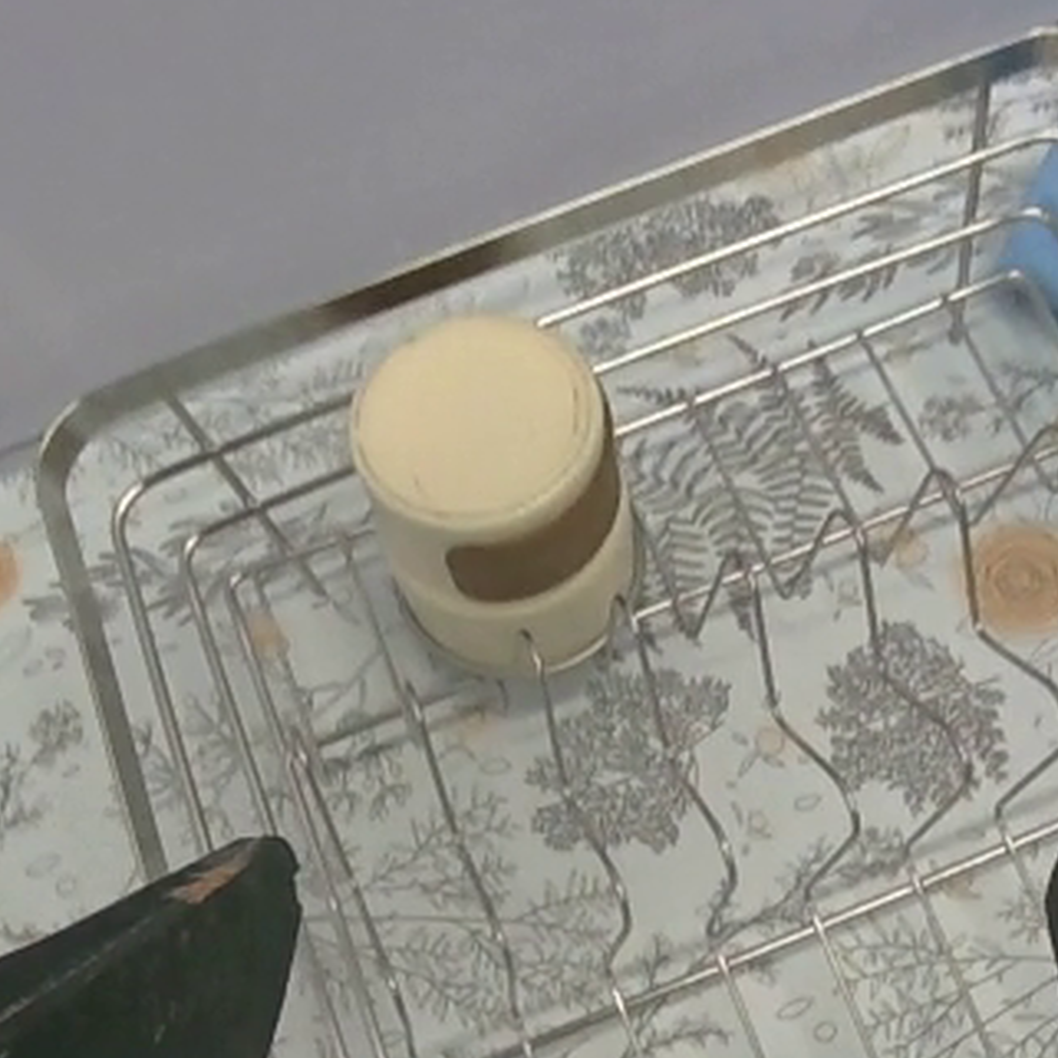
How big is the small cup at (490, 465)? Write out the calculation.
Actual size ≈ 10.3 cm
Endpoints: (445, 321), (555, 667)
Size in pixels = √((555 - 445)² + (667 - 321)²) = 363 px
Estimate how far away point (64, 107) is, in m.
0.37
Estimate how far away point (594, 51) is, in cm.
42.5
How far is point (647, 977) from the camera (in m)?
0.40
